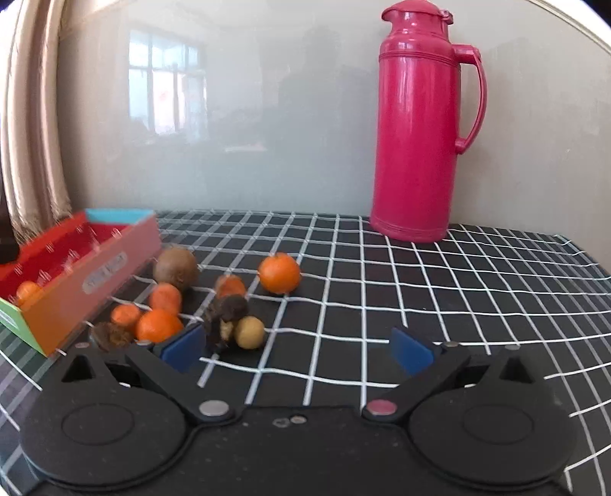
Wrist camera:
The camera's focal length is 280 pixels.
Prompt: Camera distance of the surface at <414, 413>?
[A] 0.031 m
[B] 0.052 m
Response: B

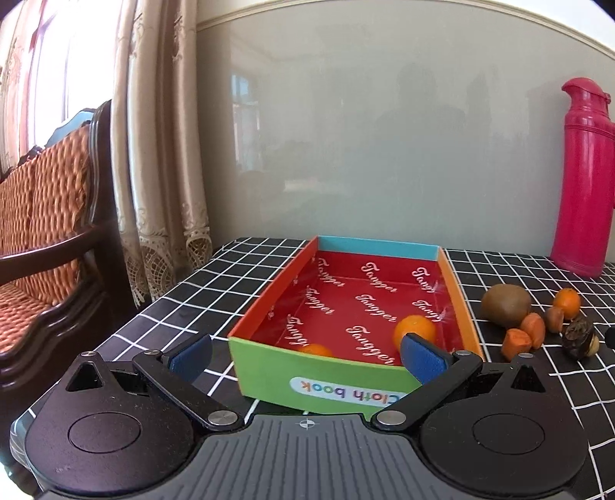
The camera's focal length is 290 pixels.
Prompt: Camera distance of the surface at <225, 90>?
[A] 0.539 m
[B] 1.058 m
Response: A

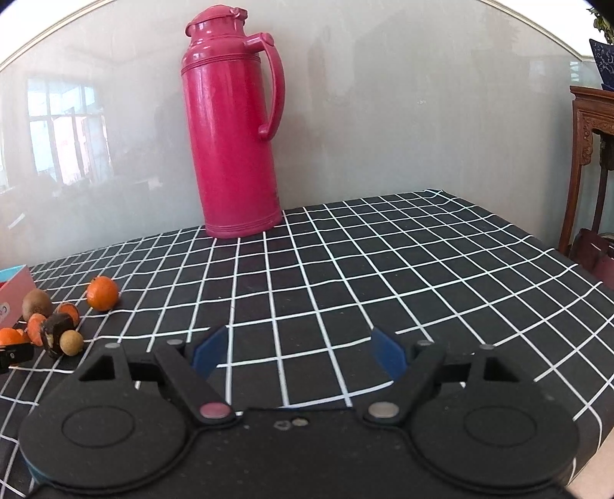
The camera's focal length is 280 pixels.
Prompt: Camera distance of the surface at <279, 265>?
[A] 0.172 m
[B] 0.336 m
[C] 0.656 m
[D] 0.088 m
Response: B

